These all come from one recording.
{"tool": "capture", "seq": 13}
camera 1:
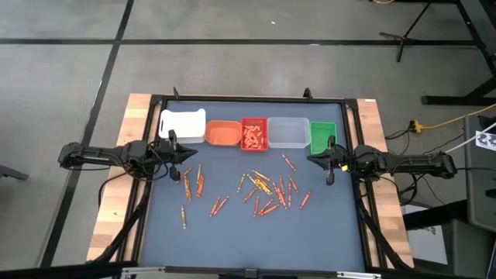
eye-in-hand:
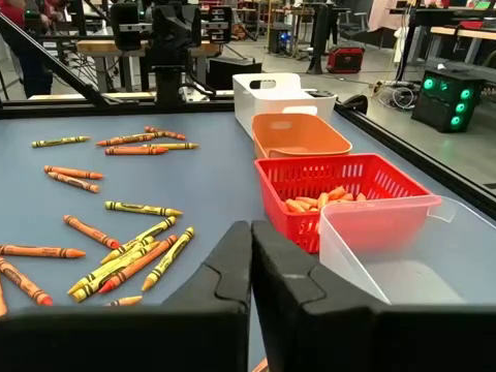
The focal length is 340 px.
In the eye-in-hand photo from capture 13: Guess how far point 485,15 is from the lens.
10.1 ft

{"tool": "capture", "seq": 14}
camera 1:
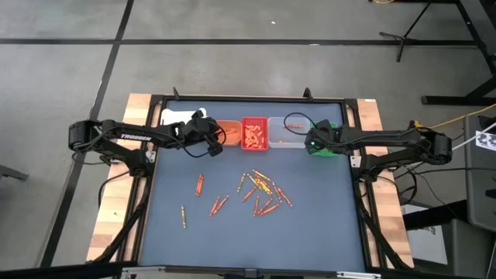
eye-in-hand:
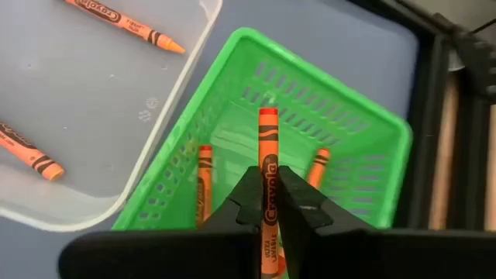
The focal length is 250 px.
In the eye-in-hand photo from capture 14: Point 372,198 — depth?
0.5 ft

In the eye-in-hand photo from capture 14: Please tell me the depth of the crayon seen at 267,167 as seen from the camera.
0.3 ft

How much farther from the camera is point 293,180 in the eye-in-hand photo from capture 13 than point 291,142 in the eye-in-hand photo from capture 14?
0.7 ft

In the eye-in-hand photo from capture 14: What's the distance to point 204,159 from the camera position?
0.5 ft

